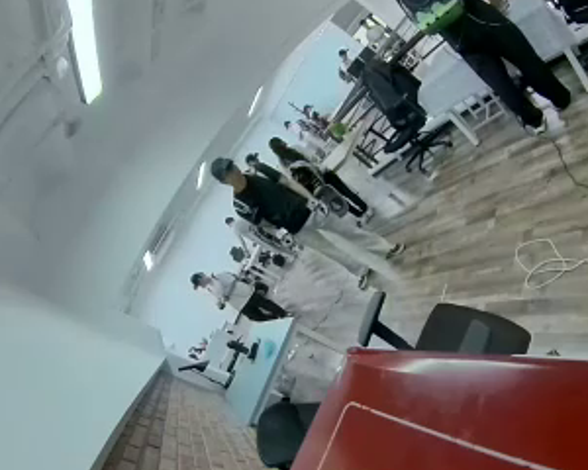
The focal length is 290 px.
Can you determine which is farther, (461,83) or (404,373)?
(461,83)

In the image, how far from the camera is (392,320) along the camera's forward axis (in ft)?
7.203

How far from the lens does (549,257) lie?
54.49 inches

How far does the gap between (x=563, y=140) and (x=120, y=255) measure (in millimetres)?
4201

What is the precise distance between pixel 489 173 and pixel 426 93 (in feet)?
3.187

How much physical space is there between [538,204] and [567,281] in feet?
2.287

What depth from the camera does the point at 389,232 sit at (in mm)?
3129

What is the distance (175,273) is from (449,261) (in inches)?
136.98

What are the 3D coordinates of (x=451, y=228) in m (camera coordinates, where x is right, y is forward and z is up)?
(1.313, 2.314, 0.114)

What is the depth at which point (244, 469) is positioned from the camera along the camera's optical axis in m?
0.878

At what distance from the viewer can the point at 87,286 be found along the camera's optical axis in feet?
9.641

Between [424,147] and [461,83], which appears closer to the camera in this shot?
[461,83]

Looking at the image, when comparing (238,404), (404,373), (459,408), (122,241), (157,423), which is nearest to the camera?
(459,408)

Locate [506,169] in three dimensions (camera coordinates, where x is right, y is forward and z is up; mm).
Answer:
(1737, 2179, 662)

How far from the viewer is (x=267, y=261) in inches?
180.42

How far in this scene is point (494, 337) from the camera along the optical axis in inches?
31.10

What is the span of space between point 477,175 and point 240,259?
3284 mm

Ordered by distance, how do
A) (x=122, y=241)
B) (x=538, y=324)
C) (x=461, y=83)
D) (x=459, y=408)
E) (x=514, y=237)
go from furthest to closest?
(x=122, y=241), (x=461, y=83), (x=514, y=237), (x=538, y=324), (x=459, y=408)

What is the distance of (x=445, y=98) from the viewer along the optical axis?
2.603 meters

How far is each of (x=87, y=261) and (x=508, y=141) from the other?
13.946ft

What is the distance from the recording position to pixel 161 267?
3.996 meters

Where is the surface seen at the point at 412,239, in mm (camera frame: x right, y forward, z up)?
(1109, 2677, -10)

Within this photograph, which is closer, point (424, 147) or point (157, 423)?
point (157, 423)
